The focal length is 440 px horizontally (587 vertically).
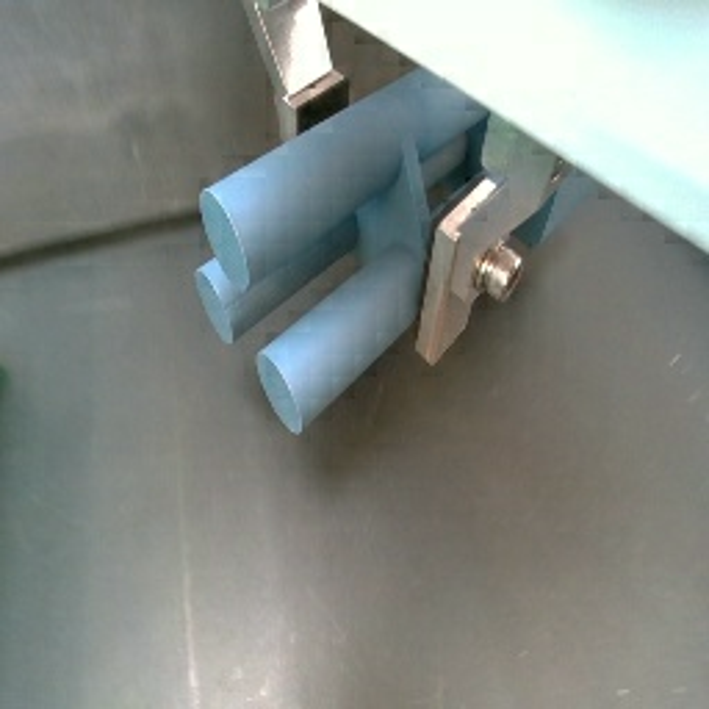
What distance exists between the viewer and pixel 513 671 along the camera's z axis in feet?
0.405

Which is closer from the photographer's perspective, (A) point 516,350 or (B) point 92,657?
(B) point 92,657

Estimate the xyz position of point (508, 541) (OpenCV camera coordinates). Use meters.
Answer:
(0.053, 0.045, 0.141)

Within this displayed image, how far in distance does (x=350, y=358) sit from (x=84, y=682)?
4.01 inches

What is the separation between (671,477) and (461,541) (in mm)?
79

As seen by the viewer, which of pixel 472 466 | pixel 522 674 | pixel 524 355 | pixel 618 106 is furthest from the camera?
pixel 524 355

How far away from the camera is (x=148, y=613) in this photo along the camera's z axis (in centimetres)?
13.0

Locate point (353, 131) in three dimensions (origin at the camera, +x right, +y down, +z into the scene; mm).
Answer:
(2, -47, 119)

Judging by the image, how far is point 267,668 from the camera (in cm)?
12.3

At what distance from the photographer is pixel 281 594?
0.133m

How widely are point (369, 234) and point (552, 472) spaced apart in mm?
89

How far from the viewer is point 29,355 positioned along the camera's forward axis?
6.80 inches

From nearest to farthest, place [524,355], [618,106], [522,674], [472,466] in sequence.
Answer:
[618,106]
[522,674]
[472,466]
[524,355]

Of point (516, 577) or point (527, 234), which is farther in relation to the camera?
point (527, 234)

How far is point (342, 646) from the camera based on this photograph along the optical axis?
0.414 feet

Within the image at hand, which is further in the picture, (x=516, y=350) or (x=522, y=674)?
(x=516, y=350)

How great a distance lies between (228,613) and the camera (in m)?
0.130

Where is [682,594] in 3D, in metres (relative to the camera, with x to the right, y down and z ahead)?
(0.104, 0.055, 0.133)

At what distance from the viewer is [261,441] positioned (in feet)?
0.513

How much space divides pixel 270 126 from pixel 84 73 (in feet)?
0.260

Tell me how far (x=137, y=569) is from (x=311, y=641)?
5.8 cm

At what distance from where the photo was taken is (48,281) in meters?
0.191

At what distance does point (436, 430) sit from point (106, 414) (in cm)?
12.3
